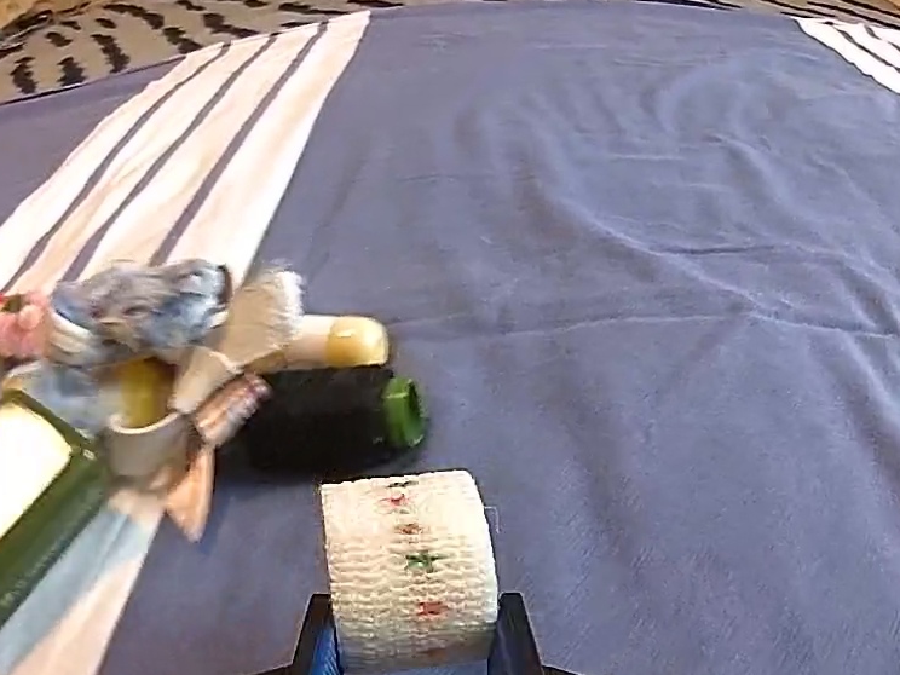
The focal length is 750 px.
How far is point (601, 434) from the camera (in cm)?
19.7
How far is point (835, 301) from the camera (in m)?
0.242
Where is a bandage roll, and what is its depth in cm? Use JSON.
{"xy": [405, 569], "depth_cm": 11.0}
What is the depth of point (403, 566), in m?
0.110
